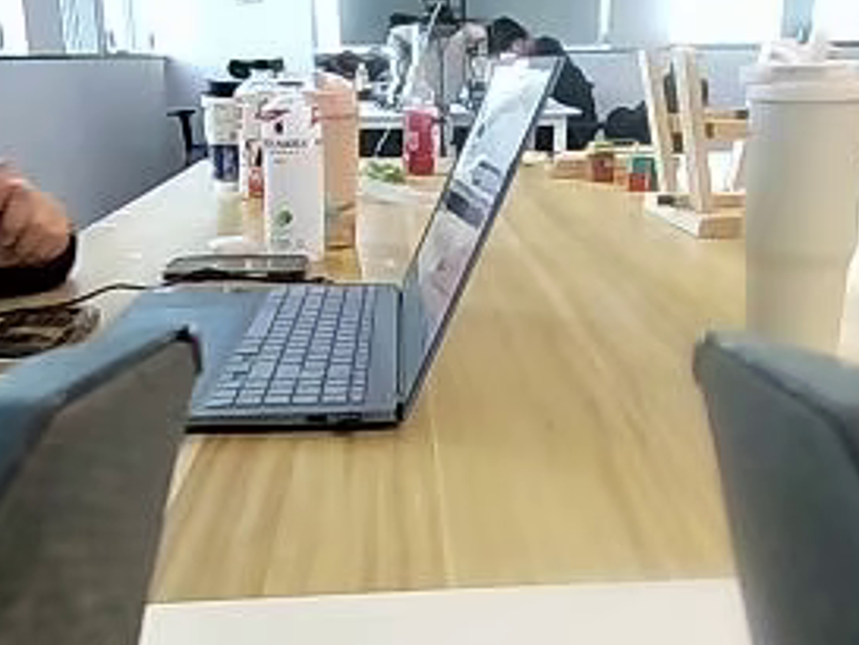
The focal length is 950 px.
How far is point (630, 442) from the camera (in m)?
0.518
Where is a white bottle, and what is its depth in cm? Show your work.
Pixel: (291, 136)
Edge pixels: (288, 92), (297, 252)
Span in pixels = √((297 − 288)² + (252 − 92)²) = 160 px
Actual span ≈ 15.0 cm
Distance = focal length × actual span ÷ span in pixels = 950 × 15.0 ÷ 160 = 89.1 cm
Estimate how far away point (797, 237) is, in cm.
64.0
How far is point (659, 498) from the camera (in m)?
0.456
